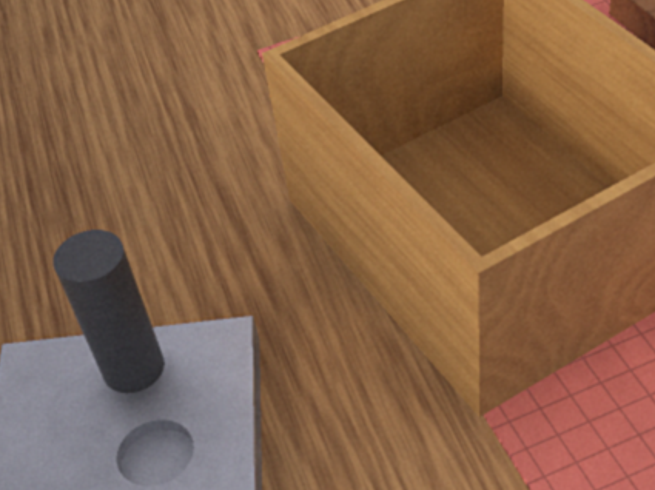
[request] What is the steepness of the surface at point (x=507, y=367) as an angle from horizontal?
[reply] Approx. 90°.
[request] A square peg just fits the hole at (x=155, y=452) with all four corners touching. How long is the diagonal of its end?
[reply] Approx. 2.8 cm.
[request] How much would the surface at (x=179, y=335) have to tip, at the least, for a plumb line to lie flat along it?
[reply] Approx. 90°.
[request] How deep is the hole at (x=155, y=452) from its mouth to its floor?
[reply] Approx. 0.7 cm.
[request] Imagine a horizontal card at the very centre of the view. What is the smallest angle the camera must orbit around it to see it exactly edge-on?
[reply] Approx. 46°.
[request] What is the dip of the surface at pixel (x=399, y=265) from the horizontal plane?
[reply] Approx. 90°.
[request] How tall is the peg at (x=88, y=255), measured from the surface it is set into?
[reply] Approx. 6.3 cm.
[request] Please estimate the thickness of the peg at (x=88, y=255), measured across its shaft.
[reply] Approx. 2.4 cm.
